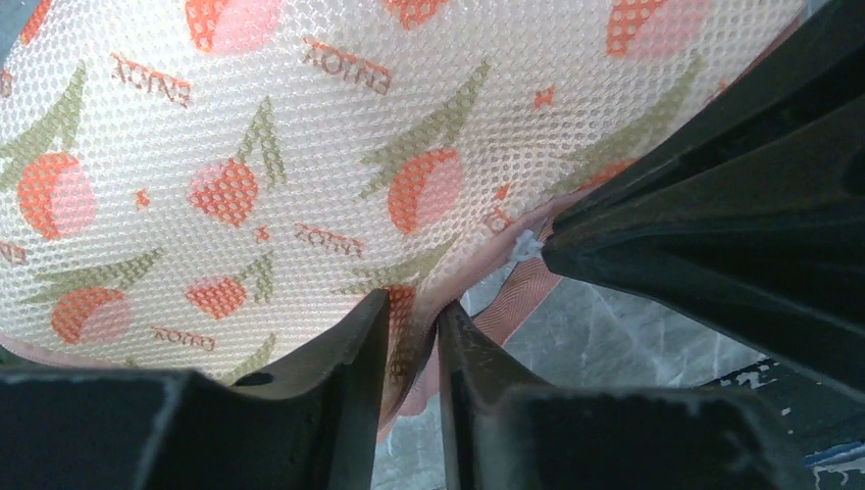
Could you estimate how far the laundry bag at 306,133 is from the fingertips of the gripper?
Around 0.063 metres.

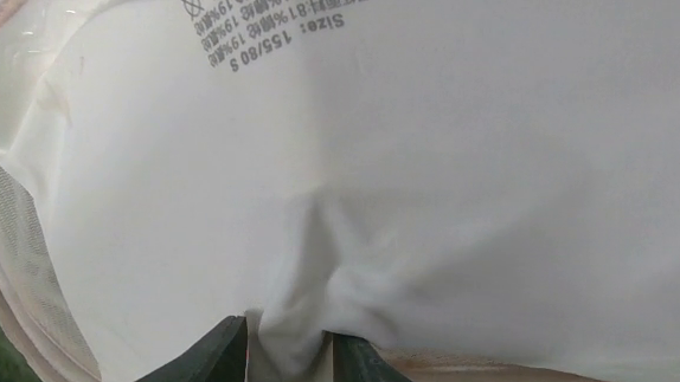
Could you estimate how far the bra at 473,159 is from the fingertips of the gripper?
Around 0.070 metres.

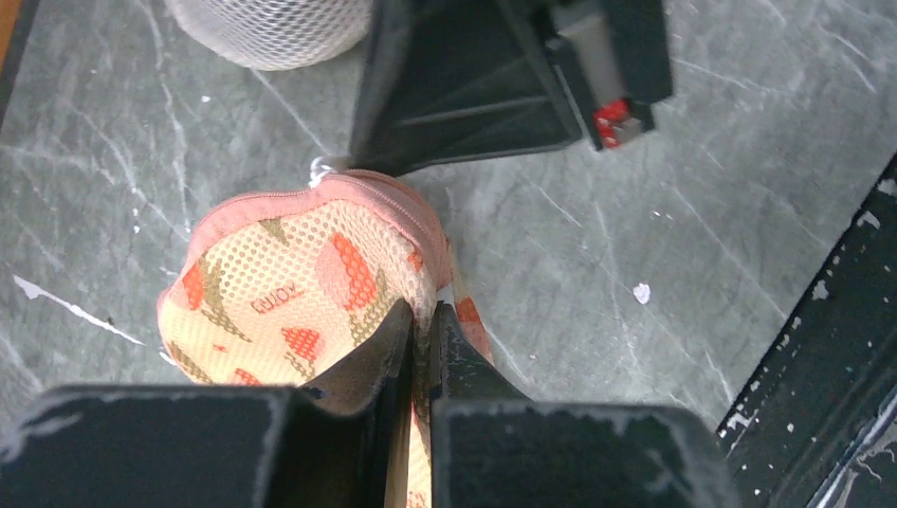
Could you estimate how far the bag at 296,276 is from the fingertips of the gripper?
Around 0.051 metres.

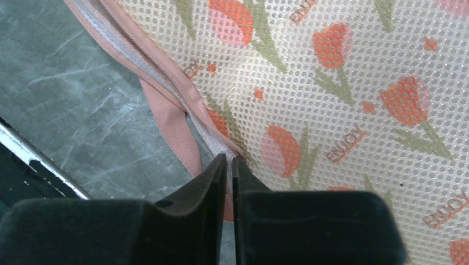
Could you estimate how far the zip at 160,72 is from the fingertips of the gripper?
Around 0.067 metres.

